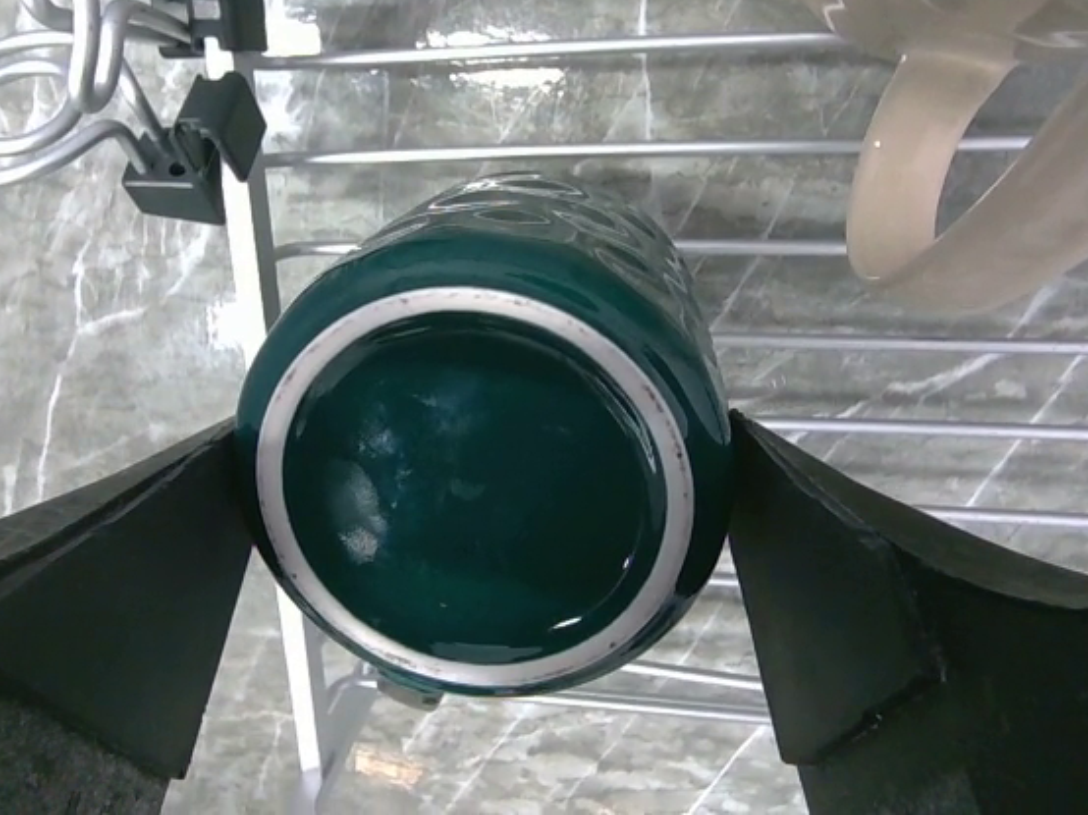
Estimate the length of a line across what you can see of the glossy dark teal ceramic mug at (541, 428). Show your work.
Physical size ~ 7.8 cm
Endpoints: (248, 502), (720, 384)
Apparent size = sqrt((720 - 248)**2 + (502 - 384)**2) = 487 px
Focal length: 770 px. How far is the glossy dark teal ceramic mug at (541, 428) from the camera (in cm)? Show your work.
Distance from the camera = focal length * physical size / apparent size = 770 * 7.8 / 487 = 12.3 cm
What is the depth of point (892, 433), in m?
0.239
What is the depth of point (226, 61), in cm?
16.8
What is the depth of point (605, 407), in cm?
11.1
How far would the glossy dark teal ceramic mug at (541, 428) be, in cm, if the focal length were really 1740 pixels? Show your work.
Distance from the camera = focal length * physical size / apparent size = 1740 * 7.8 / 487 = 27.9 cm
